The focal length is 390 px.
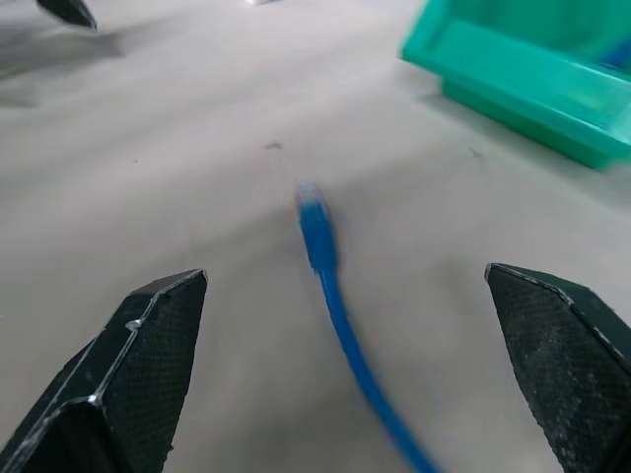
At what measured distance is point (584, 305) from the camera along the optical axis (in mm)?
69

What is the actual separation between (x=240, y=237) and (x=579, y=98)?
5.81 inches

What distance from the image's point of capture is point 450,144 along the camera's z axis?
18.2 centimetres

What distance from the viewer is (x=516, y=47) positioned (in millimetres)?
169

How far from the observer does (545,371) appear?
0.076 metres

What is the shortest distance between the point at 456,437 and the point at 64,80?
0.962ft

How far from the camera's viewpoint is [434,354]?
0.364 feet

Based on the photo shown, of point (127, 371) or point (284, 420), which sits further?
point (284, 420)

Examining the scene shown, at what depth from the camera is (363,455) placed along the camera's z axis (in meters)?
0.096

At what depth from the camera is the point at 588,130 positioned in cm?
15.7

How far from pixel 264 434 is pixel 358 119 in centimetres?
15.6

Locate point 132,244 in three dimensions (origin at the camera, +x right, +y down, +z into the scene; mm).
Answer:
(-68, 3, 150)

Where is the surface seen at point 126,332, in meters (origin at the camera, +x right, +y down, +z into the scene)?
(-0.031, 0.017, 0.067)

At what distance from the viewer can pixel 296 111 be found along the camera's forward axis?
0.210 metres

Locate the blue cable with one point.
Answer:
(330,281)

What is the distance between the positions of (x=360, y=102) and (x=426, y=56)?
40 millimetres

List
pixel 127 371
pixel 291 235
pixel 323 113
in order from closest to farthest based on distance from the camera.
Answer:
pixel 127 371, pixel 291 235, pixel 323 113

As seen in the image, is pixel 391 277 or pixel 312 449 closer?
pixel 312 449
